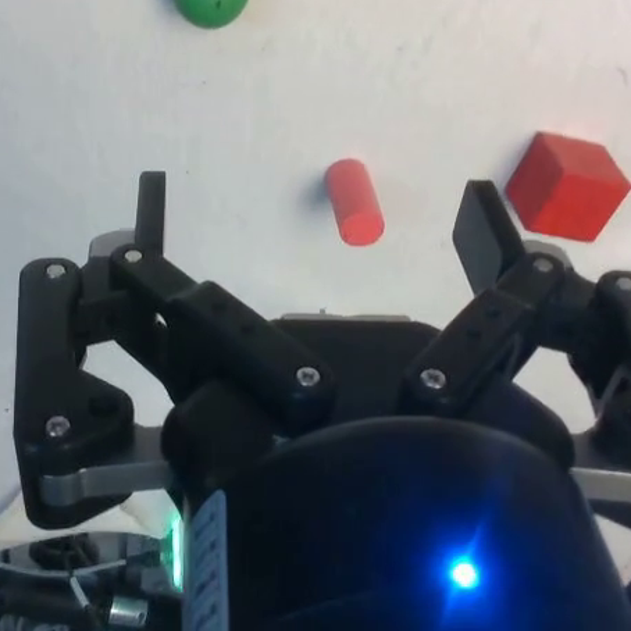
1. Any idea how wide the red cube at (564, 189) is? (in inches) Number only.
2.7
